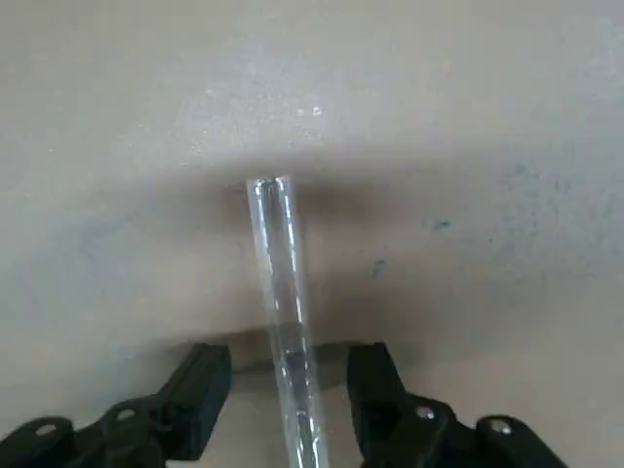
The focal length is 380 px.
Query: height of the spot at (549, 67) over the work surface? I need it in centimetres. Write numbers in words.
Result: Zero centimetres
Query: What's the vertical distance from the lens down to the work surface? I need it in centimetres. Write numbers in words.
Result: Sixteen centimetres
